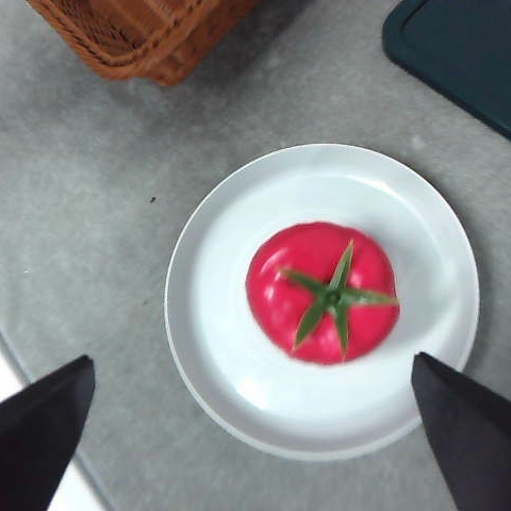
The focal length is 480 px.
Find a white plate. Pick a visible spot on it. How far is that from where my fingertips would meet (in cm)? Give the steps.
Where the fingertips would meet: pixel (257, 369), depth ≈ 12.3 cm
White plate: pixel (293, 409), depth ≈ 28.2 cm
Forward = object depth − fingertip depth = 28.2 − 12.3 = 15.9 cm
Right of the fingertips ≈ 2.2 cm
Down from the fingertips ≈ 6.1 cm
Total distance = √(forward² + right² + down²) = √(15.9² + 2.2² + 6.1²) = 17.2 cm
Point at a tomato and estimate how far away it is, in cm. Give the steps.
Pixel: (322, 293)
Opposite edges: (250, 307), (392, 278)
Size in pixels = √((392 − 250)² + (307 − 278)²) = 145 px
Real size ≈ 7.5 cm
Distance = focal length × real size ÷ size in pixels = 480 × 7.5 ÷ 145 = 24.8 cm
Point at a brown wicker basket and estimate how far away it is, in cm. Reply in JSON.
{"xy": [155, 39], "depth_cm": 31.3}
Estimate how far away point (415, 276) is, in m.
0.280
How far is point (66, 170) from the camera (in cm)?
38.8
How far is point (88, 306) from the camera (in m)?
0.348
